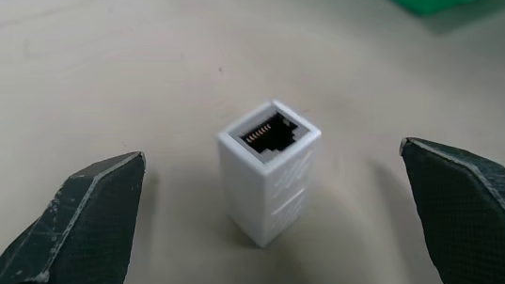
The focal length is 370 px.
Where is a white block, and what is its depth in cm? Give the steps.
Location: (266, 149)
Opposite edges: (229, 200), (315, 128)
Size in pixels = sqrt((315 - 229)^2 + (200 - 128)^2) = 112 px
True size ≈ 3.0 cm
Depth = focal length * true size / size in pixels = 370 * 3.0 / 112 = 9.9 cm
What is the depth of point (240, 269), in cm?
10.0
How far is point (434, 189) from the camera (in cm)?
8.4
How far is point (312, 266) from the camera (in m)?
0.10
